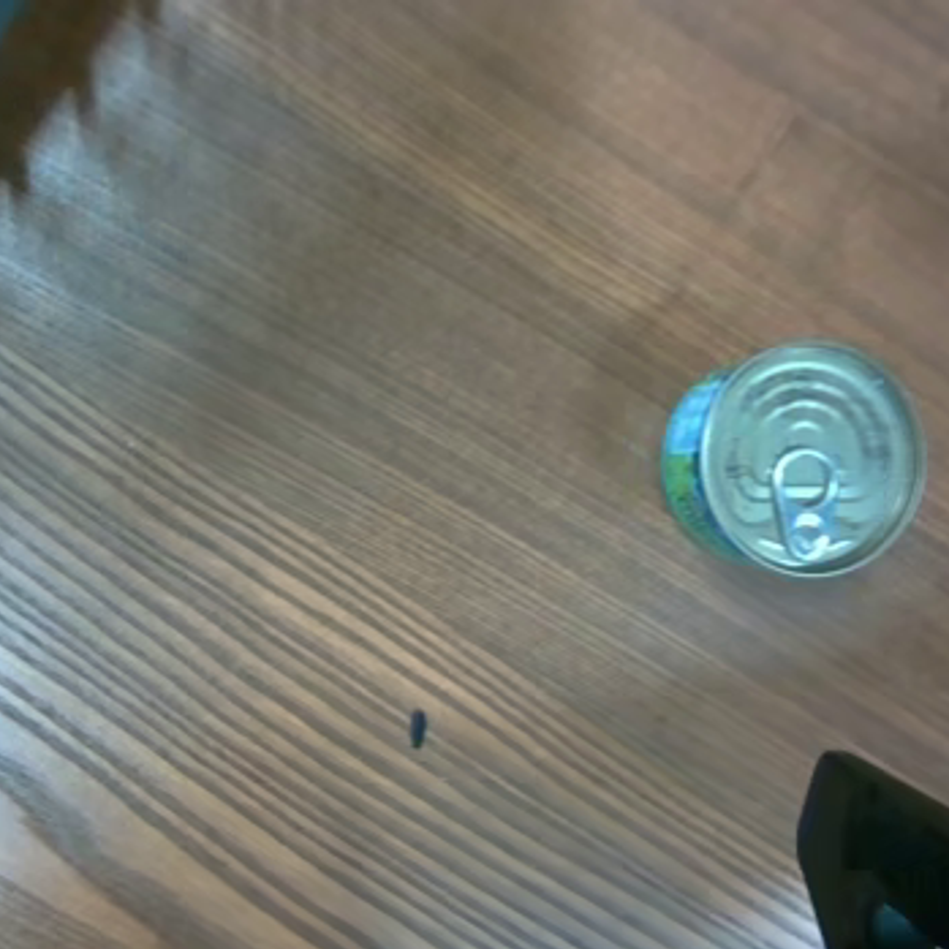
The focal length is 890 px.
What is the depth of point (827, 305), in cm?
31.5
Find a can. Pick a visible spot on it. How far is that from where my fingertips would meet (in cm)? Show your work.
Where the fingertips would meet: pixel (353, 804), depth ≈ 9.5 cm
Can: pixel (792, 439), depth ≈ 28.1 cm
Forward = object depth − fingertip depth = 28.1 − 9.5 = 18.6 cm
Right of the fingertips ≈ 13.8 cm
Down from the fingertips ≈ -5.1 cm
Distance = √(forward² + right² + down²) = √(18.6² + 13.8² + (-5.1)²) = 23.7 cm
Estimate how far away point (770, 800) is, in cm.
31.3
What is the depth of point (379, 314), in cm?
30.2
